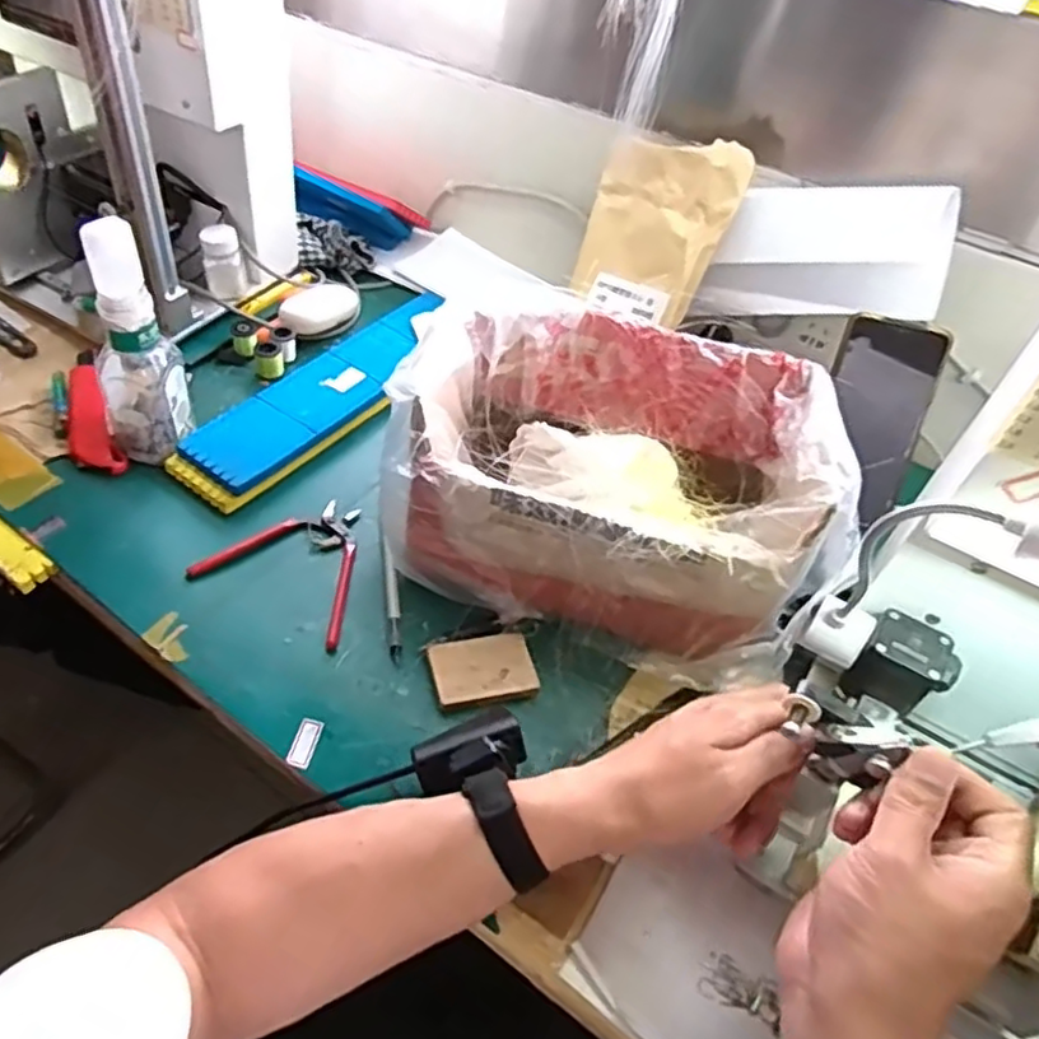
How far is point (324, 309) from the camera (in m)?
0.829
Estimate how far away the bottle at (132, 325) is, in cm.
63.9
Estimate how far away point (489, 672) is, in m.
0.557
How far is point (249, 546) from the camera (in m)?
0.622
